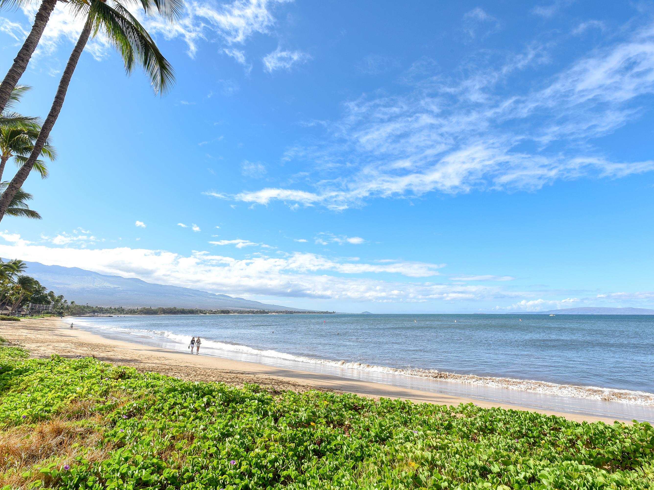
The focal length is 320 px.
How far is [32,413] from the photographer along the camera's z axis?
5.38 metres

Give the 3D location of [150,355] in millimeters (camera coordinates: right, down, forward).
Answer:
(-11203, 7013, 20471)

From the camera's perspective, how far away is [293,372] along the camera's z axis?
56.7ft

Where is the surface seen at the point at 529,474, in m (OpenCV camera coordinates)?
(2.13, 2.43, 3.38)

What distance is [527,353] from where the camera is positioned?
92.5 feet

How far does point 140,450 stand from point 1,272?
39532mm

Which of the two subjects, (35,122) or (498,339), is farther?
(498,339)

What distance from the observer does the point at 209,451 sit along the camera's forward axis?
4339 mm

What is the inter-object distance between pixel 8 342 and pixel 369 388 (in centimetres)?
1880

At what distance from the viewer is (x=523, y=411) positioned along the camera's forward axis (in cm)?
699

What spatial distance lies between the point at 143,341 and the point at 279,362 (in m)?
20.6

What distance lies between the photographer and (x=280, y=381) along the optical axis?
1306 centimetres

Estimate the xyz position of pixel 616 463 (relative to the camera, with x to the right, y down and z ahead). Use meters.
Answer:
(3.70, 2.80, 4.09)

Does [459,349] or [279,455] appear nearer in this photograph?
[279,455]

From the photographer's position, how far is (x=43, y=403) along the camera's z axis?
5.78m

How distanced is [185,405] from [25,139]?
18889mm

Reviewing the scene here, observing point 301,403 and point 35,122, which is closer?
point 301,403

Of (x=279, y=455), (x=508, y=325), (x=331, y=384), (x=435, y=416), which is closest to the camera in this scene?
(x=279, y=455)

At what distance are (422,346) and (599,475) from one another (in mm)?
32369

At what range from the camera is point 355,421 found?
5976mm

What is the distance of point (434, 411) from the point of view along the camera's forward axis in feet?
22.4

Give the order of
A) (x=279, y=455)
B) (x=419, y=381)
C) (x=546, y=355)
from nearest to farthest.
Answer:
(x=279, y=455), (x=419, y=381), (x=546, y=355)

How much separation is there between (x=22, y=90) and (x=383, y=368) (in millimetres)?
24069
